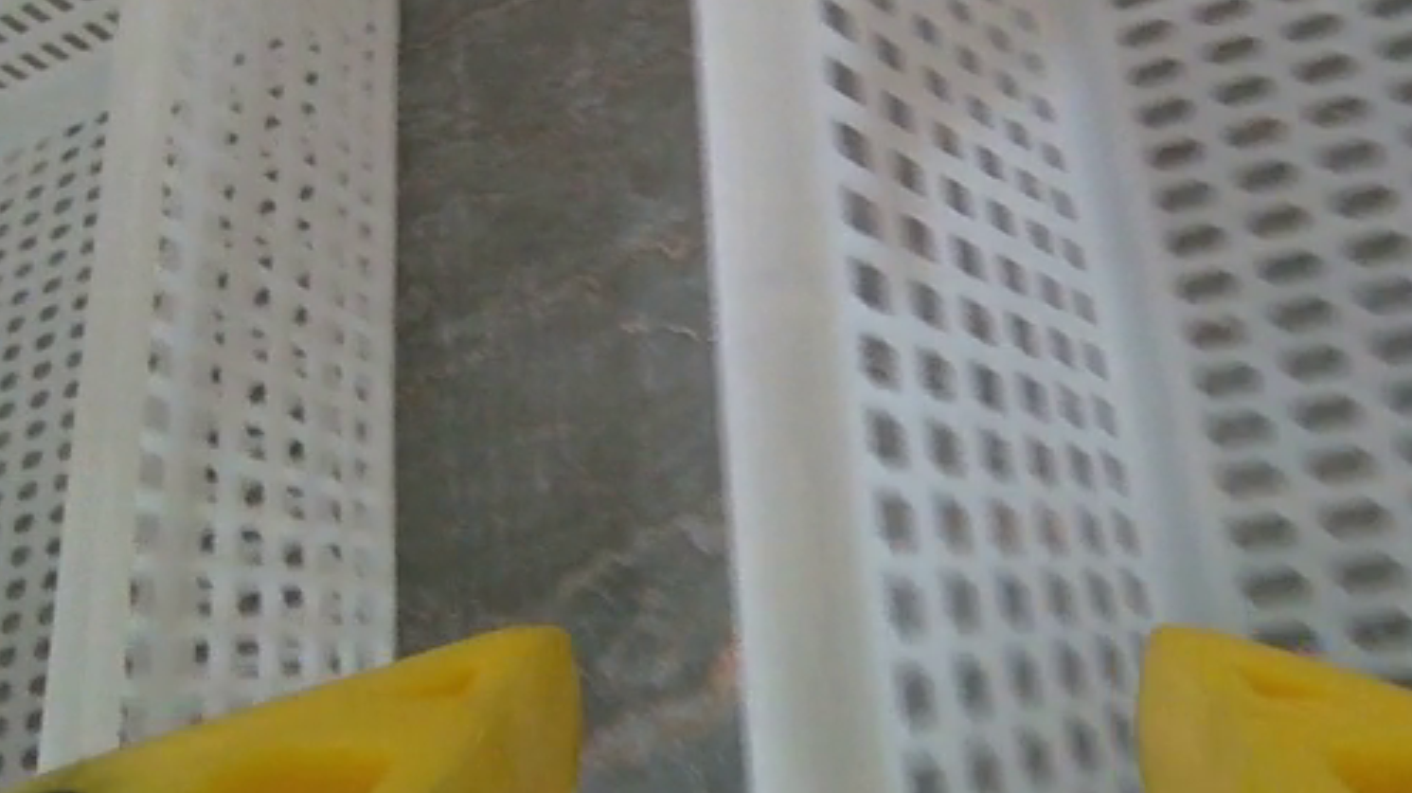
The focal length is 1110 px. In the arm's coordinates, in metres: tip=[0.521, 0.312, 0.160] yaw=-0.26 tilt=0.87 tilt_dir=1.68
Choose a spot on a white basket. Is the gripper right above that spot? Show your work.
White basket: at (166, 1)
Going straight down, the gripper lands at: (1135, 665)
Error right in the picture ~ -0.161 m
Error up in the picture ~ 0.125 m
Picture right, in the arm's axes = (cos(yaw), sin(yaw)) = (cos(-0.26), sin(-0.26)) = (0.966, -0.257)
Picture up, in the arm's axes = (-sin(yaw), cos(yaw)) = (0.257, 0.966)
Move = error right * picture right + error up * picture up = -0.161 * (0.966, -0.257) + 0.125 * (0.257, 0.966) = (-0.123, 0.162) m
Goal = tip + move = (0.521, 0.312) + (-0.123, 0.162) = (0.398, 0.474) m
Distance to move = sqrt((-0.123)**2 + 0.162**2) = 0.203 m
Lined up (within 0.02 m)? 0.203 >= 0.02, so no
